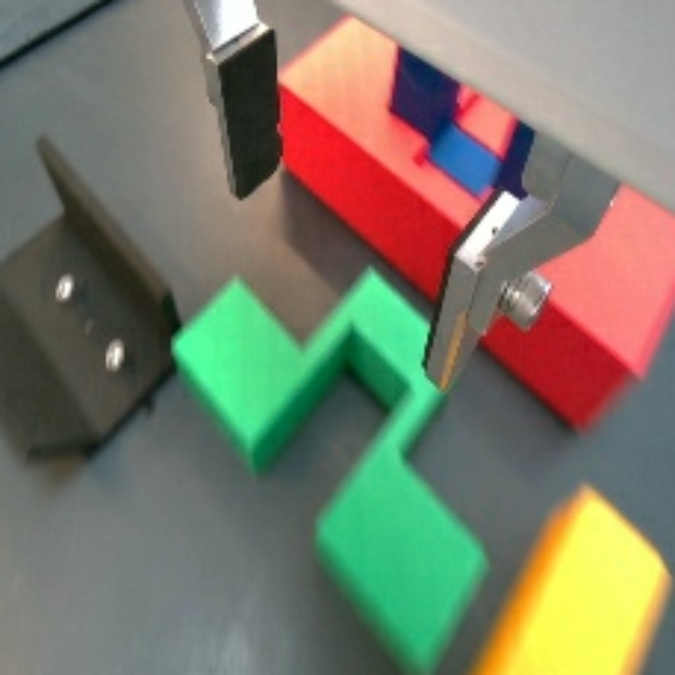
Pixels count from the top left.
[INFO] closer: the spot at column 470, row 169 or the spot at column 113, row 573: The spot at column 113, row 573.
[INFO] farther of the spot at column 540, row 234 and the spot at column 523, row 644: The spot at column 523, row 644.
[INFO] spatial distance the spot at column 42, row 372 to the spot at column 470, row 169: 252 mm.
[INFO] depth to the spot at column 614, row 670: 176 mm.
[INFO] the spot at column 614, row 670 to the spot at column 166, row 63 straight line: 407 mm.
[INFO] closest to lens, the spot at column 42, row 372 or the spot at column 166, row 63: The spot at column 42, row 372.
[INFO] real distance the spot at column 523, row 644 to the spot at column 113, row 573: 181 mm.
